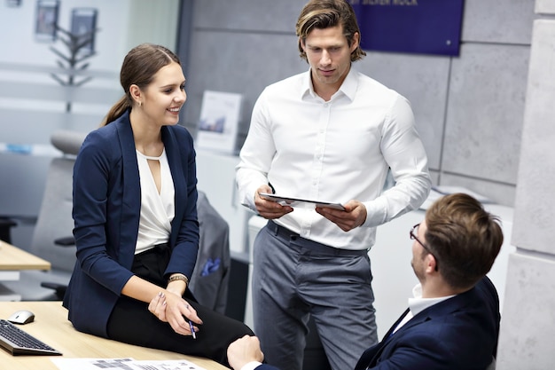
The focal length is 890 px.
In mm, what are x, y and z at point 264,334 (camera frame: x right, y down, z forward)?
(-43, 493, 2932)

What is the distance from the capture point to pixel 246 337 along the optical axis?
236 cm

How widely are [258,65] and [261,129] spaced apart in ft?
9.80

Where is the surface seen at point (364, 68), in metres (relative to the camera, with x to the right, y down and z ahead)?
(0.49, -0.66, 5.02)

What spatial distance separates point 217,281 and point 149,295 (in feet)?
5.03

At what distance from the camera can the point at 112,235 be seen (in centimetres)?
259

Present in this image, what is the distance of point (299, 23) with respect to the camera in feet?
9.14

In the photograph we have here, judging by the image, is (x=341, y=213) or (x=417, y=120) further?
(x=417, y=120)

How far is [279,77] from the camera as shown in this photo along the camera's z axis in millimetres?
5723

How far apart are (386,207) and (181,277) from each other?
0.66 m

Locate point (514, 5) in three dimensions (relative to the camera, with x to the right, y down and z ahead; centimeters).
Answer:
(114, -86, 425)

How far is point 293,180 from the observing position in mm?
2887

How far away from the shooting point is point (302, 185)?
2857 millimetres

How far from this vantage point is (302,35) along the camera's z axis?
9.12ft

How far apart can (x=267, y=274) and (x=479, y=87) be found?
1.96 metres

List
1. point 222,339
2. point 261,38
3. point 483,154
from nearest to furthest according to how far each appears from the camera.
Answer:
point 222,339 → point 483,154 → point 261,38

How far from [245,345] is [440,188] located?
82.6 inches

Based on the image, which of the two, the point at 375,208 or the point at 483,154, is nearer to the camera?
the point at 375,208

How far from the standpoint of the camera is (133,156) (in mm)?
2605

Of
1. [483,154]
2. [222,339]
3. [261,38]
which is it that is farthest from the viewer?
[261,38]

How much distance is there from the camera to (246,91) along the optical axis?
600 cm

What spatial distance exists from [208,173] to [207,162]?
7 cm

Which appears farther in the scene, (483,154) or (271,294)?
(483,154)
